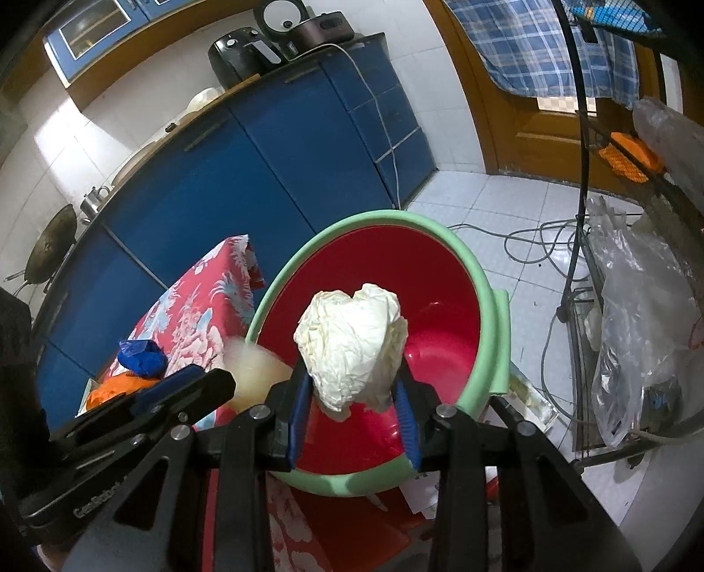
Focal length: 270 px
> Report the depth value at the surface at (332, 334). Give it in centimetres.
9.6 cm
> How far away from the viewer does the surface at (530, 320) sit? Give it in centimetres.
62.5 cm
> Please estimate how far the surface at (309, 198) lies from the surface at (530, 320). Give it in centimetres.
77.9 cm
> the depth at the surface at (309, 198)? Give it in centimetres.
85.9 cm
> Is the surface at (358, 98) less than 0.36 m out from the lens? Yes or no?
no
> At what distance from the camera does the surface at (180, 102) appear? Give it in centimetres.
79.0 cm
